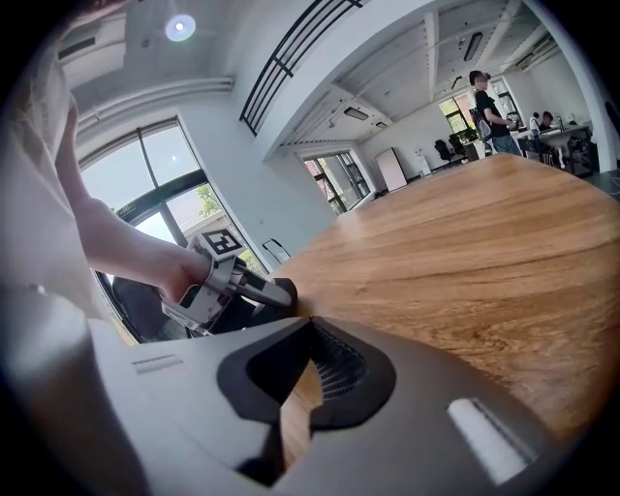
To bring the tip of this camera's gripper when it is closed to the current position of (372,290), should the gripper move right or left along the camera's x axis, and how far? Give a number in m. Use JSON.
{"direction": "right", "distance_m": 0.100}

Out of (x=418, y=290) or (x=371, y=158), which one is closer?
(x=418, y=290)

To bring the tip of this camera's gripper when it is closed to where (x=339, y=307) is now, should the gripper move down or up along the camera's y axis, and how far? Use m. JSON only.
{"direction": "down", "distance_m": 0.045}

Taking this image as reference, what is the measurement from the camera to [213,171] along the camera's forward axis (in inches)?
84.29

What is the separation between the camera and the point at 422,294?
14.9 cm

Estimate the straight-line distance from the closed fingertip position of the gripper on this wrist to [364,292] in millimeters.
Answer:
146

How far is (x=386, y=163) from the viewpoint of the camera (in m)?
4.441

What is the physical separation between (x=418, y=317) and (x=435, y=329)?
2.5 centimetres

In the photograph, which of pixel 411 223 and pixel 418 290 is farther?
pixel 411 223

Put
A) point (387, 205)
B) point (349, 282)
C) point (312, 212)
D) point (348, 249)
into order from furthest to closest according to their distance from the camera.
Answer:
point (312, 212) → point (387, 205) → point (348, 249) → point (349, 282)

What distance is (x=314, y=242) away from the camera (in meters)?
0.722

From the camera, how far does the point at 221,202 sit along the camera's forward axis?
2.393 m

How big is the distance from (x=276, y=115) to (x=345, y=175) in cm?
327.5

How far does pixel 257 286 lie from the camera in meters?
0.207

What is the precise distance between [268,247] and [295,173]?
1.834 m

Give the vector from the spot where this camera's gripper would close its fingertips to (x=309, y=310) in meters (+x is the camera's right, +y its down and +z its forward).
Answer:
(0.003, 0.065, 0.150)

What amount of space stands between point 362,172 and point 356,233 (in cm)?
558.4

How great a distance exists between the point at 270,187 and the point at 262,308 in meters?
2.918

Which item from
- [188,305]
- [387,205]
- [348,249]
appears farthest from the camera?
[387,205]

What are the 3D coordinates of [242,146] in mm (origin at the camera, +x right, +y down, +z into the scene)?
(-1402, -2018, 2477)

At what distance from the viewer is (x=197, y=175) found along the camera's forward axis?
2.185 m

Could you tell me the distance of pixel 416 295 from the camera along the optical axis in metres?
0.153

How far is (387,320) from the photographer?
15.0 cm

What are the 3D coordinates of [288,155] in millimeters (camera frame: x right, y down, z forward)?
(-555, -2133, 3101)

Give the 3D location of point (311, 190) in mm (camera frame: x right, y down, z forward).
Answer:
(-10, -1318, 3325)

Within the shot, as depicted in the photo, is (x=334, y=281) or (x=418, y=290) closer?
(x=418, y=290)

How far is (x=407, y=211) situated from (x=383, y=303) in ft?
1.102
